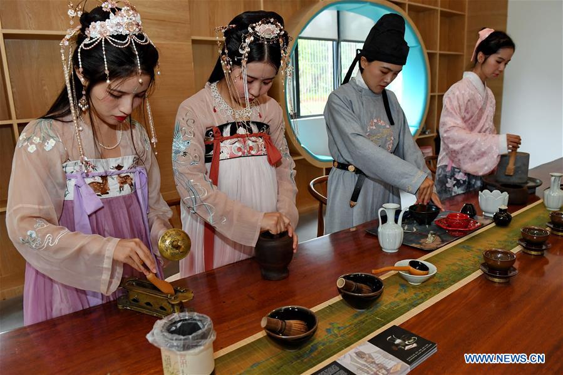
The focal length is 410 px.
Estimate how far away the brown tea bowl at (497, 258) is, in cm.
127.4
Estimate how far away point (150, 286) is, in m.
1.11
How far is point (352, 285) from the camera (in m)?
1.14
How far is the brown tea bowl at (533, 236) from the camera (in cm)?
149.2
